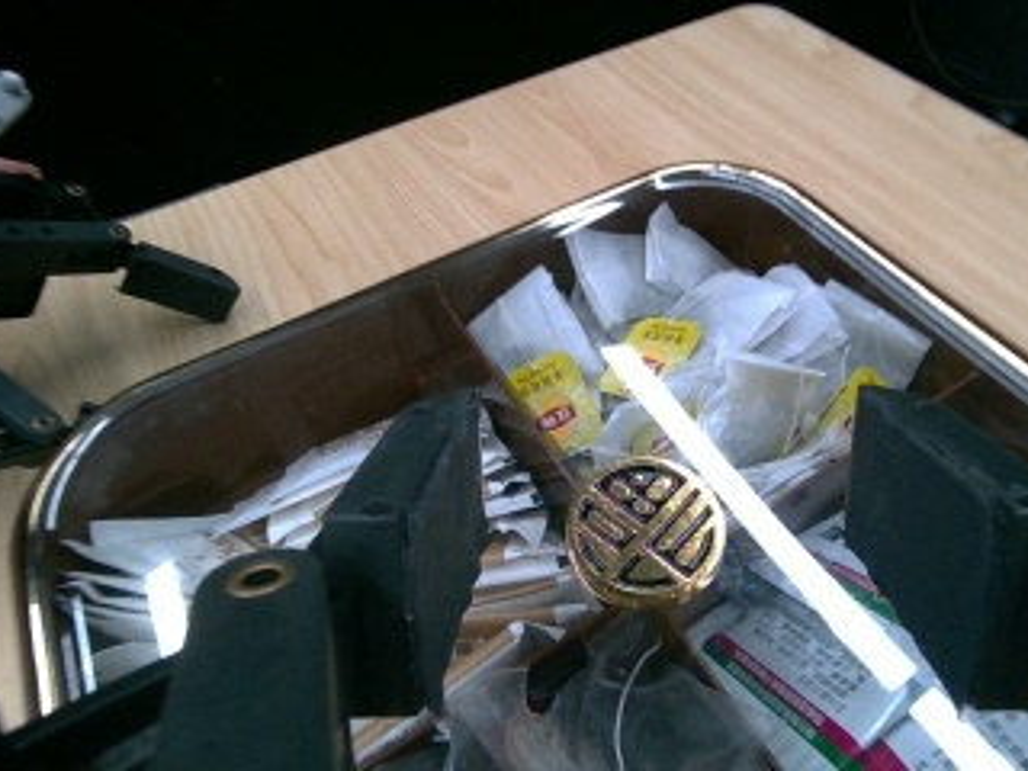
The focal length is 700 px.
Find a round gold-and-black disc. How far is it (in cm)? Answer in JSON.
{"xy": [647, 515], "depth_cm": 14.5}
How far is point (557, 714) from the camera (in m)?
0.150
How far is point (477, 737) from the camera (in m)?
0.146
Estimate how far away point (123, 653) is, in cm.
16.3
